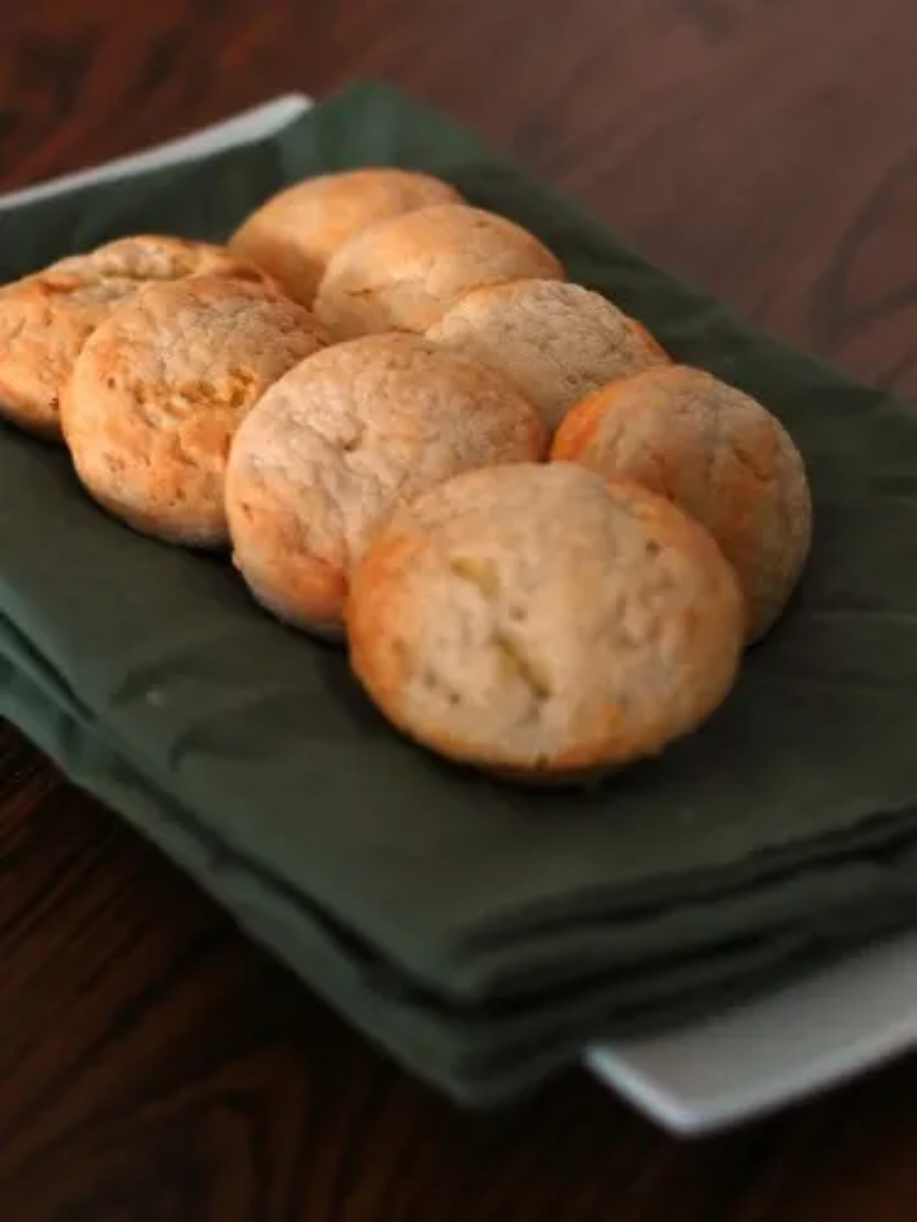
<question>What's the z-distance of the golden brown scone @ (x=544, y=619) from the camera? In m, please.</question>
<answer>The camera sees the golden brown scone @ (x=544, y=619) at a depth of 0.445 m.</answer>
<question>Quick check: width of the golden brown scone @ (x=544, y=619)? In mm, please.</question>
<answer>The real-world width of the golden brown scone @ (x=544, y=619) is close to 65 mm.</answer>
